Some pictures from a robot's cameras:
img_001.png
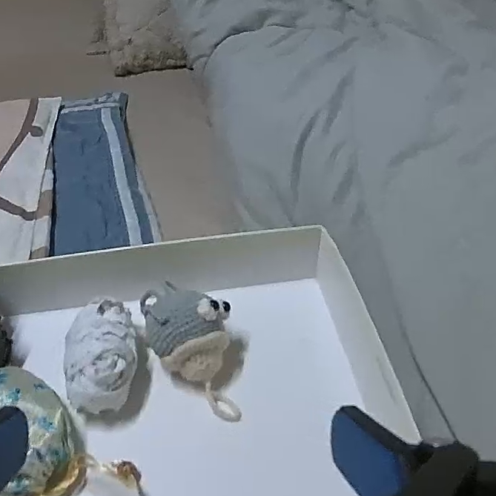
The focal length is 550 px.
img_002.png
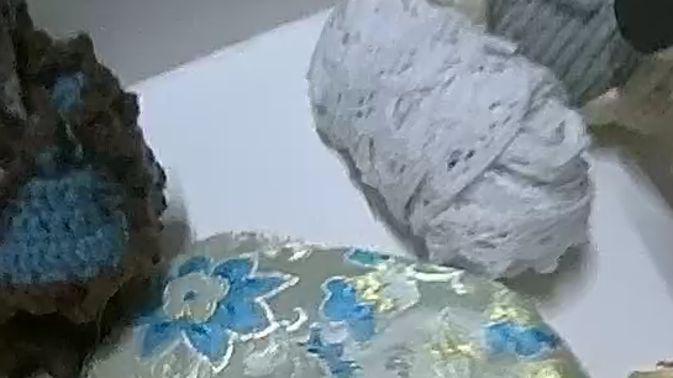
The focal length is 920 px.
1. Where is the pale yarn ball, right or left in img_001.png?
left
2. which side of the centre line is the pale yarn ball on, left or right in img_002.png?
right
